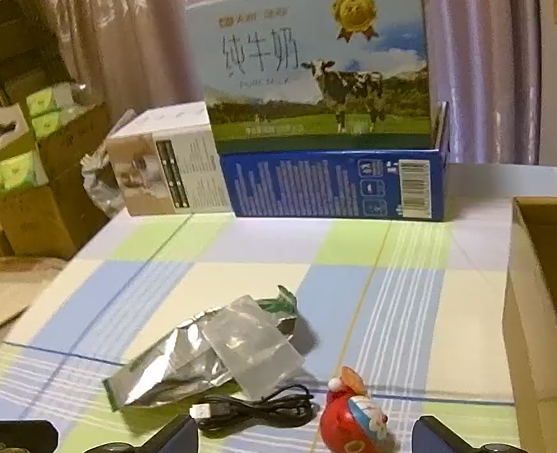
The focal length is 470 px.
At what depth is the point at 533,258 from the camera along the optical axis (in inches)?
9.96

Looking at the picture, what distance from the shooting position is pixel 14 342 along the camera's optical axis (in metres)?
0.51

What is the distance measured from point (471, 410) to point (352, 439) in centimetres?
10.3

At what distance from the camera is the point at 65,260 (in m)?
1.31

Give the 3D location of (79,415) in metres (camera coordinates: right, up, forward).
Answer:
(-0.186, -0.166, 0.386)

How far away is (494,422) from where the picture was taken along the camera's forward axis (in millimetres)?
303

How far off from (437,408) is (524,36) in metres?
1.30

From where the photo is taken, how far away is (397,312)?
0.43 metres

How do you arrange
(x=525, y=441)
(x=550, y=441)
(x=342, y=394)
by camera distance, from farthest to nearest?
(x=342, y=394), (x=525, y=441), (x=550, y=441)

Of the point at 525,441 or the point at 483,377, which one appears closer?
the point at 525,441

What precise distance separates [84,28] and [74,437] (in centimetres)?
186.8

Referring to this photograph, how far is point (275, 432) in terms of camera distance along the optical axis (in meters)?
0.34

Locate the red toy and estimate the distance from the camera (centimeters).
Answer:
[356, 432], 28.2 centimeters

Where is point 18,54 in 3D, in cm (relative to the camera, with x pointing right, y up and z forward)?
(-108.2, 76.6, 171.2)

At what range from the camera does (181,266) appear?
574mm

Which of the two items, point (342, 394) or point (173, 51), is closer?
point (342, 394)

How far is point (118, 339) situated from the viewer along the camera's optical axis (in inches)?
18.67

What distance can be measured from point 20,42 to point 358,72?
180.4 centimetres
